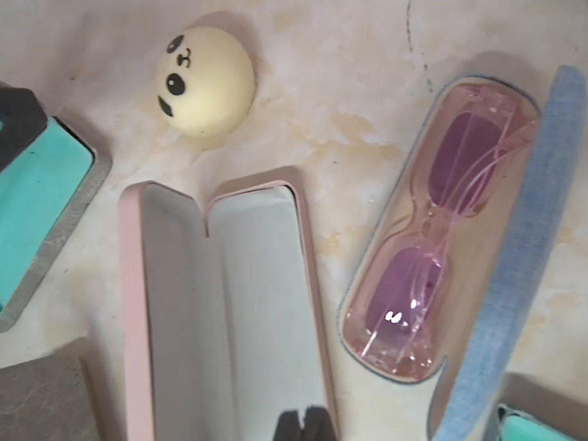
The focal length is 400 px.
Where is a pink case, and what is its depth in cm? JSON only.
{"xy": [242, 358], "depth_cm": 26.5}
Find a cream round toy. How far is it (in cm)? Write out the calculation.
Position in the image: (206, 81)
Opposite edges: (205, 27), (205, 136)
Apparent size = 136 - 27 = 109 px
Actual size ~ 6.9 cm
Distance from the camera = focal length * actual size / apparent size = 400 * 6.9 / 109 = 25.3 cm
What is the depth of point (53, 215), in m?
0.333
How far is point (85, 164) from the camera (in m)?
0.322
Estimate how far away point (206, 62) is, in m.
0.262
